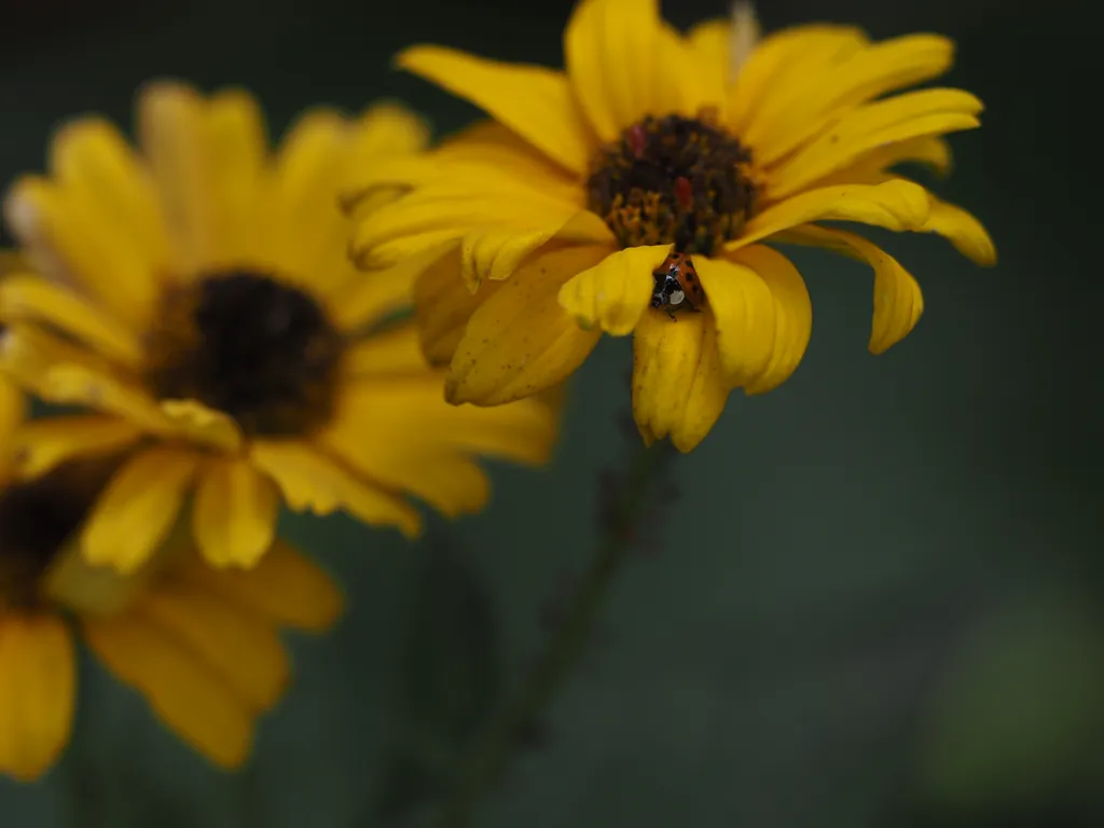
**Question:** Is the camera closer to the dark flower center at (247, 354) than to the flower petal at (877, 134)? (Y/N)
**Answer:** N

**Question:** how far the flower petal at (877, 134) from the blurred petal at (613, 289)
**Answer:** about 3.0 cm

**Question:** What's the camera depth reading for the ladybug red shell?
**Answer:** about 16.5 cm

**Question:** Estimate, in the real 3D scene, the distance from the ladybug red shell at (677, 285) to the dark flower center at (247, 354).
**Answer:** about 6.1 cm

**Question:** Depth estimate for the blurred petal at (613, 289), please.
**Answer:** about 15.8 cm

